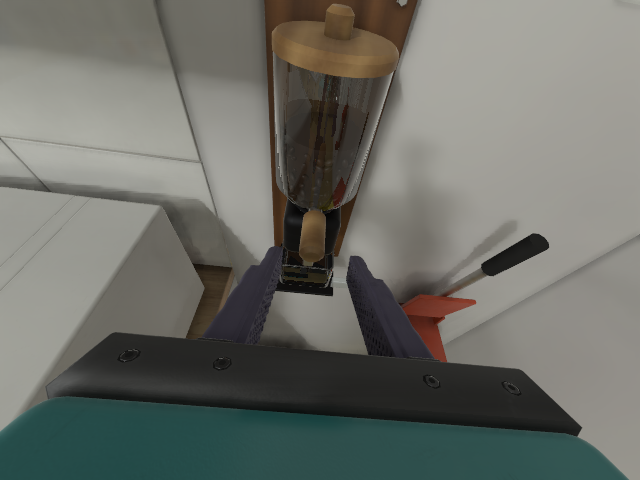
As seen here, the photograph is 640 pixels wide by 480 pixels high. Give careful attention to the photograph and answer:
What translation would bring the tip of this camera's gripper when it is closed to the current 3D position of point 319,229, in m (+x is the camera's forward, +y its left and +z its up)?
(0.025, -0.004, 0.031)

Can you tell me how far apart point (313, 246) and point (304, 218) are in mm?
41

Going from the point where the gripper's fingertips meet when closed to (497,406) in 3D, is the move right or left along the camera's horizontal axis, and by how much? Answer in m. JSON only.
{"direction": "right", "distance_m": 0.051}

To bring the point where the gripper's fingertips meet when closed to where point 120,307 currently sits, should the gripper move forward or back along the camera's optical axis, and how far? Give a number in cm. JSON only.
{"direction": "forward", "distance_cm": 8.6}

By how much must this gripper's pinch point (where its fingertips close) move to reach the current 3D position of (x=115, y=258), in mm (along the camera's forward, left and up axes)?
(84, 242, -1)

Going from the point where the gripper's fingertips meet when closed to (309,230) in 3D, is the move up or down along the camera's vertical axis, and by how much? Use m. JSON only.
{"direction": "up", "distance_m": 0.030}

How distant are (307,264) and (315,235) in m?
0.10

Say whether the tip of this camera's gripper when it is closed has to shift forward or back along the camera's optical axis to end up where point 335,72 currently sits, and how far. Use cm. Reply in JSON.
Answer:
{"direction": "back", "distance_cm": 3.7}

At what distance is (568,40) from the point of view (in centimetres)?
24.7

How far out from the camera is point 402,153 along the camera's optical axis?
1.154 feet

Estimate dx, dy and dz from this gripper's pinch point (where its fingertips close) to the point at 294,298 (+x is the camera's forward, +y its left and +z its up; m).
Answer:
(0.530, 0.074, -0.158)

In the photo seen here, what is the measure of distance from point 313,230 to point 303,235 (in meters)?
0.01

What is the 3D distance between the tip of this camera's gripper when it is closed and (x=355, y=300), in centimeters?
5.3

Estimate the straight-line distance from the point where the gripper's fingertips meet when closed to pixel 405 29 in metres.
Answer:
0.24

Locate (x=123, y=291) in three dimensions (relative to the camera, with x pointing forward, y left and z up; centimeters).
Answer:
(29.5, 24.0, -6.3)

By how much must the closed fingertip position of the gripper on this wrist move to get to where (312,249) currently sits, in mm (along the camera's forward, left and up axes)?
(10, 3, 12)

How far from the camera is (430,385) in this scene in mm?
67

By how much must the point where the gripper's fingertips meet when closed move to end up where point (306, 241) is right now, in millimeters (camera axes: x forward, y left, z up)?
(14, 8, 19)

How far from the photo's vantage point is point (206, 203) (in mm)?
439

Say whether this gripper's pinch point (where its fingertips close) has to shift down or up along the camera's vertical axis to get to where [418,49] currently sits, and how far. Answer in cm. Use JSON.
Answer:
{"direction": "up", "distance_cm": 22.4}
